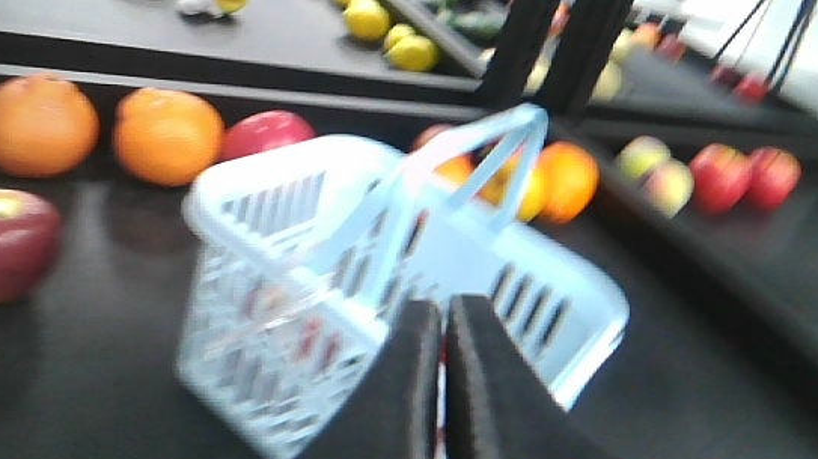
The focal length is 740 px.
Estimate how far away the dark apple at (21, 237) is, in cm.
51.7
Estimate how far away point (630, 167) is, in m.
1.13
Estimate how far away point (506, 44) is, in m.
1.04
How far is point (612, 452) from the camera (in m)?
0.60
